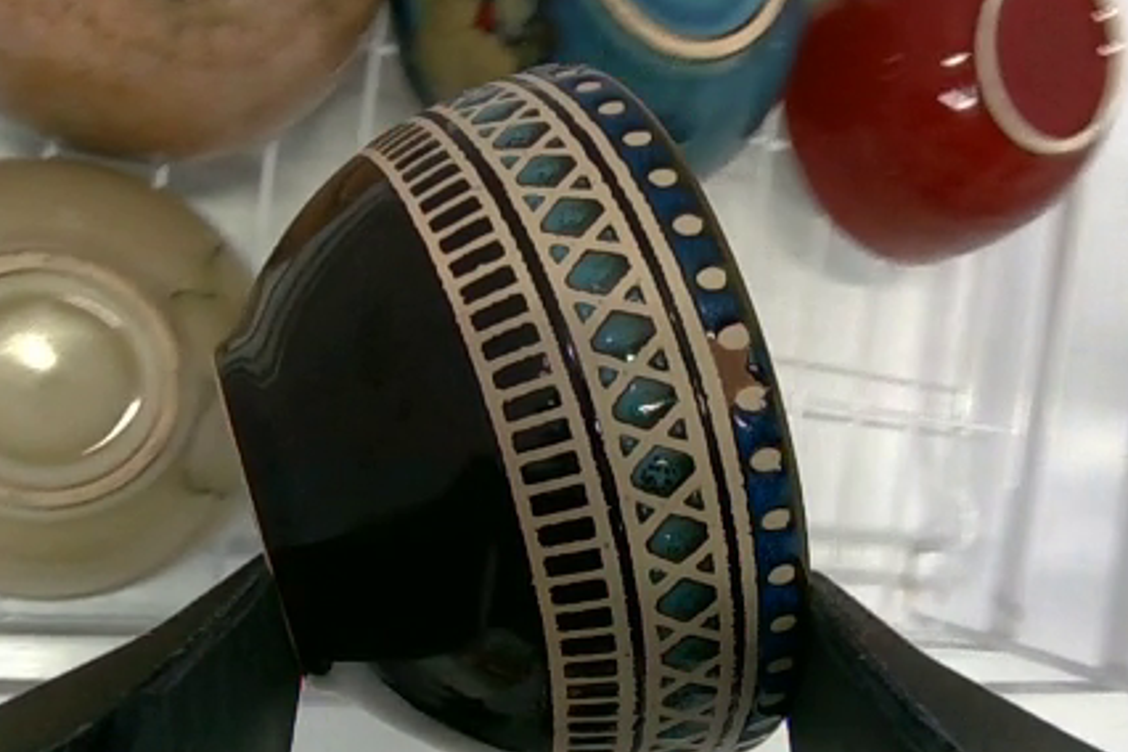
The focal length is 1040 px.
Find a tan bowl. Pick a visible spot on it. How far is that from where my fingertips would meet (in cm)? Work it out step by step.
Where the fingertips would meet: at (555, 588), depth ≈ 14.9 cm
Tan bowl: at (9, 332), depth ≈ 20.9 cm
Ahead = object depth - fingertip depth = 20.9 - 14.9 = 6.0 cm
Right of the fingertips ≈ -11.3 cm
Down from the fingertips ≈ -4.5 cm
Total distance = √(ahead² + right² + down²) = √(6.0² + (-11.3)² + (-4.5)²) = 13.6 cm
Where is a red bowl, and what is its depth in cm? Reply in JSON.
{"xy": [957, 62], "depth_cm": 30.4}
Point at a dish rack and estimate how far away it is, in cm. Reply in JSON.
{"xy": [981, 403], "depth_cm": 45.3}
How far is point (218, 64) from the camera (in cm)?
23.2
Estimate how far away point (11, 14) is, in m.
0.213
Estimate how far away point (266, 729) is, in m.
0.121
